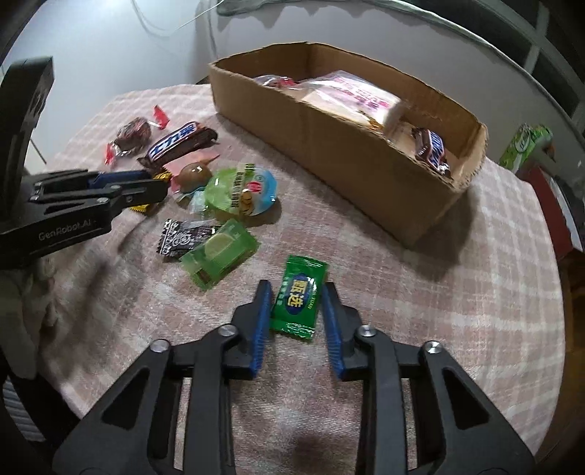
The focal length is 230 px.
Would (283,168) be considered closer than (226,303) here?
No

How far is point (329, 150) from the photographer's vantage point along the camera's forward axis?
140 mm

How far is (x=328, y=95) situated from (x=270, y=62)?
126mm

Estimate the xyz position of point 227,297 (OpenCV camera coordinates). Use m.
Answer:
(-0.039, 0.039, 0.124)

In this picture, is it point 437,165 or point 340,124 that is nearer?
point 340,124

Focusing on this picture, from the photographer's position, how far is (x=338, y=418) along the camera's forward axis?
8.8 centimetres

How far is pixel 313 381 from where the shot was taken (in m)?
0.10

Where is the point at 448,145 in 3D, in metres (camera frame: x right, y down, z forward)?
(0.179, -0.099, 0.201)

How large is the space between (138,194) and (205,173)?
55mm

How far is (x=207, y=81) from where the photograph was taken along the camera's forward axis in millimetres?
654

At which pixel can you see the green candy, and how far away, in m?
(299, 298), 0.118 m

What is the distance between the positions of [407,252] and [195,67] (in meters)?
0.80

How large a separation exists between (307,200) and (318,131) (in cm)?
5.2

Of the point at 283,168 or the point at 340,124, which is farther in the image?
the point at 283,168

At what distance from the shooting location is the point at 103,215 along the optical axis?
0.09 m

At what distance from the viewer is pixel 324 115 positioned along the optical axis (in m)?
0.12

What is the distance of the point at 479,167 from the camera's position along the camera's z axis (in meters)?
0.10

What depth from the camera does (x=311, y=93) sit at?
177 millimetres
